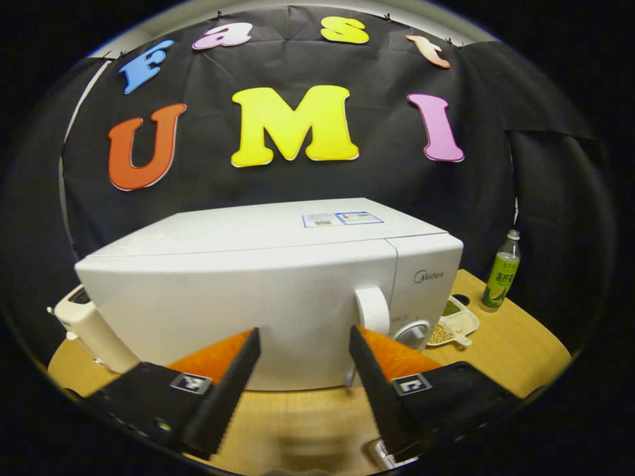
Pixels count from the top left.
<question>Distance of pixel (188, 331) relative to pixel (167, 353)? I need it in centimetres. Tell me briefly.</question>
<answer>The distance of pixel (167, 353) from pixel (188, 331) is about 7.3 centimetres.</answer>
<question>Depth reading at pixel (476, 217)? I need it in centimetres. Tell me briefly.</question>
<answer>Pixel (476, 217) sits 62.5 centimetres from the camera.</answer>
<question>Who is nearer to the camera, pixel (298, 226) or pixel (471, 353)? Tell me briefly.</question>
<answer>Comparing how far pixel (298, 226) and pixel (471, 353) are from the camera, the nearer is pixel (298, 226).</answer>
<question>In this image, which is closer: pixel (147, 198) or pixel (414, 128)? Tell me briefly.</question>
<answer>Measured from the camera, the closer of pixel (147, 198) and pixel (414, 128) is pixel (147, 198).</answer>
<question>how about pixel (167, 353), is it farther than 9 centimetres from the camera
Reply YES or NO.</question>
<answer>YES.</answer>
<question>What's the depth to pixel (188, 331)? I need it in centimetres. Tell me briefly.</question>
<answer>Looking through the camera, pixel (188, 331) is about 15.4 centimetres away.</answer>
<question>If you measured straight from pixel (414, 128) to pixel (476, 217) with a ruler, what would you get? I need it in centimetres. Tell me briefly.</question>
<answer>The distance separating pixel (414, 128) and pixel (476, 217) is roughly 42.7 centimetres.</answer>
